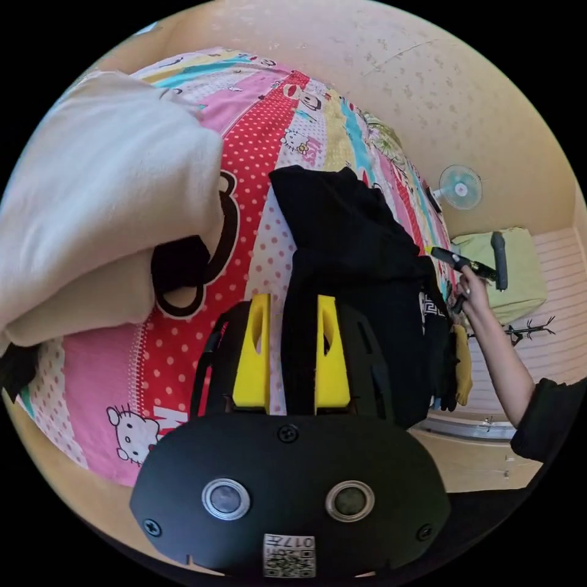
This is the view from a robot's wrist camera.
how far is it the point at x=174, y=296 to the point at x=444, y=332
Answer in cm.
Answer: 77.4
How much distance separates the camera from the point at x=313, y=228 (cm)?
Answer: 27.3
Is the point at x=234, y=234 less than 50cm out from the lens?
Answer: Yes.
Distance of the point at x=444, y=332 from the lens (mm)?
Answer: 492
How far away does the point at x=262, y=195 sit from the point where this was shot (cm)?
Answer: 24.7
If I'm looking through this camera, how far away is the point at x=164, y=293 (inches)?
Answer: 6.8
